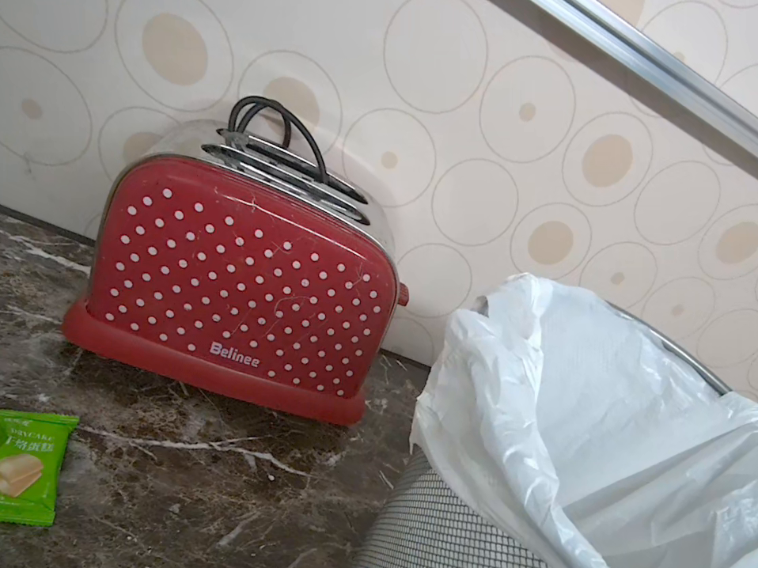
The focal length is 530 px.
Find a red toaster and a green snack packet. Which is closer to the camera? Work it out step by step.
Red toaster: at (245, 295), depth ≈ 46.1 cm
Green snack packet: at (13, 493), depth ≈ 36.1 cm
Compare the depths: 36.1 < 46.1
Closer: green snack packet
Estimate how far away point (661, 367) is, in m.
0.397
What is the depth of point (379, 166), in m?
0.596
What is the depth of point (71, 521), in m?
0.377
